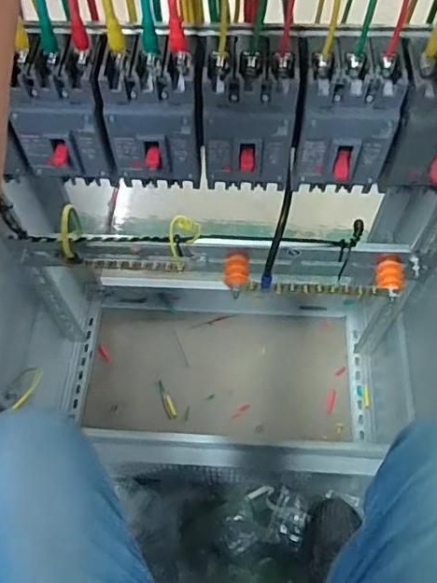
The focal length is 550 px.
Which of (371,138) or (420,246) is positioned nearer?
(371,138)

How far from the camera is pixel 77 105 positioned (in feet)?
1.45

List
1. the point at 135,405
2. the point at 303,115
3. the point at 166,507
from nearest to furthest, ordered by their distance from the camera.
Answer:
the point at 303,115 < the point at 166,507 < the point at 135,405

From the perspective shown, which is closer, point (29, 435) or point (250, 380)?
point (29, 435)

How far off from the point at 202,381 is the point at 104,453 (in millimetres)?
307

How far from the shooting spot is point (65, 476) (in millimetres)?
581

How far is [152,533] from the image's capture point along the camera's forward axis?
0.91m

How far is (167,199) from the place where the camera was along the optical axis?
1298mm

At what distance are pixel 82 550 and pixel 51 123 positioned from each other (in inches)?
16.59

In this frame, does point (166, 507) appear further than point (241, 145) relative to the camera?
Yes

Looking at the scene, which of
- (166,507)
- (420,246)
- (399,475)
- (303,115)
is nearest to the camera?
(303,115)

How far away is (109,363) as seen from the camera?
1106 mm

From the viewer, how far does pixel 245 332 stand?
1134 millimetres

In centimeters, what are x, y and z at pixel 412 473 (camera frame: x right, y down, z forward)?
(20.1, 18.9, 57.4)

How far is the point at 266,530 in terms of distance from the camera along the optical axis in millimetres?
940

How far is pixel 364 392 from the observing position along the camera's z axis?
106.6cm

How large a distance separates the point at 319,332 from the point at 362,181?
2.191 ft

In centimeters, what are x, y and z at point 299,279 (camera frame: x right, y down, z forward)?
(10.8, -1.6, 73.3)

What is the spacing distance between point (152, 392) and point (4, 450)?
0.51m

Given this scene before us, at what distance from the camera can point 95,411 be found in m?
1.07

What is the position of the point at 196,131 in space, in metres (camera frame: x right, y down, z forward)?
(-0.018, -0.132, 0.452)

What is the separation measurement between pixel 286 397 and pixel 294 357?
0.269 feet

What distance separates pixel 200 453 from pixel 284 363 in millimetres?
321
